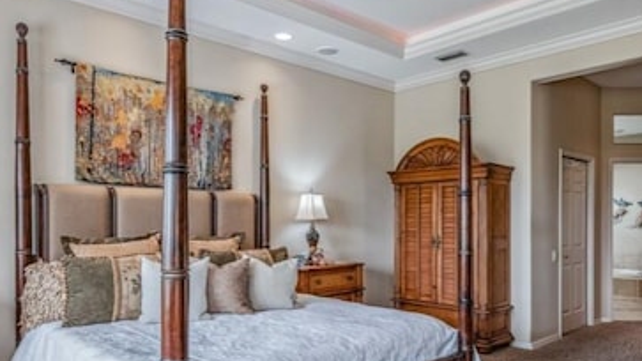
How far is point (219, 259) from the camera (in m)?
3.828
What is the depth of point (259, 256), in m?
4.213
